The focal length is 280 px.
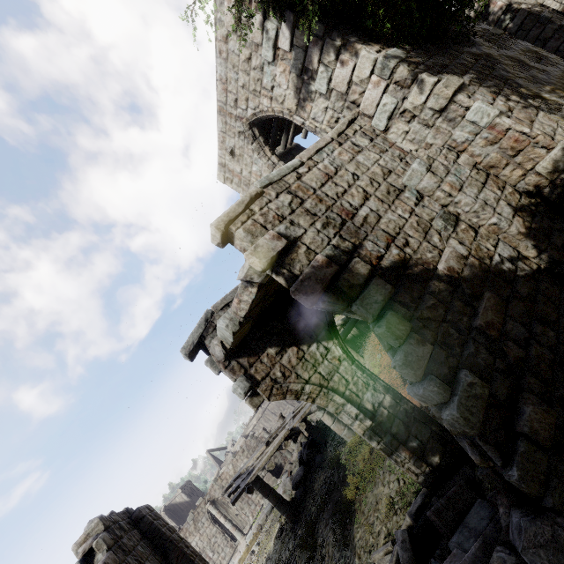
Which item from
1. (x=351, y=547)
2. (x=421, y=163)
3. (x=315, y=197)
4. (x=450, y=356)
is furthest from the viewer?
(x=351, y=547)

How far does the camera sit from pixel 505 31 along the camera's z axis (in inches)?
457

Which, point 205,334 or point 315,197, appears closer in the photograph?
point 315,197

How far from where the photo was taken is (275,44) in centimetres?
686

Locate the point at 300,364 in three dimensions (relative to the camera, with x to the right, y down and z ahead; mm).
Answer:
(433, 1976, 6762)

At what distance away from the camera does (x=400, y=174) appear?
5.99 meters

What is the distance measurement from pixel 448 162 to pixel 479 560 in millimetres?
6504

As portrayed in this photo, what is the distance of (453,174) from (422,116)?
1.51 m

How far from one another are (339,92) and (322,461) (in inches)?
593

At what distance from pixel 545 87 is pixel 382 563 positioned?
1136 centimetres

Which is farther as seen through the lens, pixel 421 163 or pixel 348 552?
pixel 348 552

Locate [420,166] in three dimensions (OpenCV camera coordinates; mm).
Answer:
(2726, -2259, 5539)

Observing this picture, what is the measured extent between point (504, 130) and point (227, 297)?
6.82m

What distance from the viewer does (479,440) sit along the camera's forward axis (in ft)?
11.2

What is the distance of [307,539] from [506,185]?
44.5 feet

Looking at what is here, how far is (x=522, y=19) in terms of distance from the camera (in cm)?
1113

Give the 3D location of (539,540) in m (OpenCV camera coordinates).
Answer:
(2.75, 2.76, 3.01)

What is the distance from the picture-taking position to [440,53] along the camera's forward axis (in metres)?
6.51

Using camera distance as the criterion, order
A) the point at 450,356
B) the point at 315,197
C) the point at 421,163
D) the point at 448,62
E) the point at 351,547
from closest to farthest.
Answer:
the point at 450,356 → the point at 315,197 → the point at 421,163 → the point at 448,62 → the point at 351,547

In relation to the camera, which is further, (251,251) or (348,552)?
(348,552)

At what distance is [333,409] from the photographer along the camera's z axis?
648cm

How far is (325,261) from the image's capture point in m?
4.19

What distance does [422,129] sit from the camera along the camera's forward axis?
6.18m
